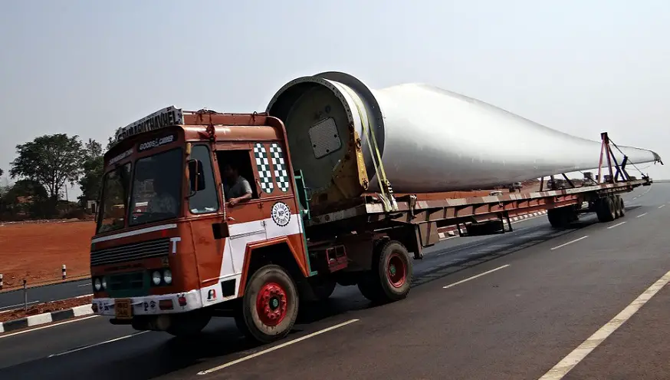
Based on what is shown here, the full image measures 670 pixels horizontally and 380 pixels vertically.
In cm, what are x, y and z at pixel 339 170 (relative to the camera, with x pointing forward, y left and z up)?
(812, -6, 30)

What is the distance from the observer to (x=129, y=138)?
657 centimetres

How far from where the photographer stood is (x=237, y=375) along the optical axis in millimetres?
5199

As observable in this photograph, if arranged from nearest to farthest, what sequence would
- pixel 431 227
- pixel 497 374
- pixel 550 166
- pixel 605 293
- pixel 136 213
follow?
pixel 497 374, pixel 136 213, pixel 605 293, pixel 431 227, pixel 550 166

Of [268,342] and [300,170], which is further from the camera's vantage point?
[300,170]

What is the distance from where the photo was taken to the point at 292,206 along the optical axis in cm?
697

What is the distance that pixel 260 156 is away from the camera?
6.77 metres

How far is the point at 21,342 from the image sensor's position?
351 inches

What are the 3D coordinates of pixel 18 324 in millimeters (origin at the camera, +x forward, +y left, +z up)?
(10711, 6358, -2691)

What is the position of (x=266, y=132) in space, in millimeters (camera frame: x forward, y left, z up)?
(7016, 901, 755)

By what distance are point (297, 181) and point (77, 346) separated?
162 inches

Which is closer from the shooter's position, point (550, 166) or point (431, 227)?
point (431, 227)

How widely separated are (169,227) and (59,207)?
61402mm

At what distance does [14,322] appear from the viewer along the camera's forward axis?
10.6 m

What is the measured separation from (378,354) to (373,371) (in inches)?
22.1

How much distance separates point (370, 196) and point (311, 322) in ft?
6.54

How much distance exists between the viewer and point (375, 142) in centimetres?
838

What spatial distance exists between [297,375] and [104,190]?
11.8ft

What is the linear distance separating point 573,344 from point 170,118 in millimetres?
4891

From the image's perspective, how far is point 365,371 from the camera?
4.88 meters

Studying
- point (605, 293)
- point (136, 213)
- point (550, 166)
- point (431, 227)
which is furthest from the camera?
point (550, 166)

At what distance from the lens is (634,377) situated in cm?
414
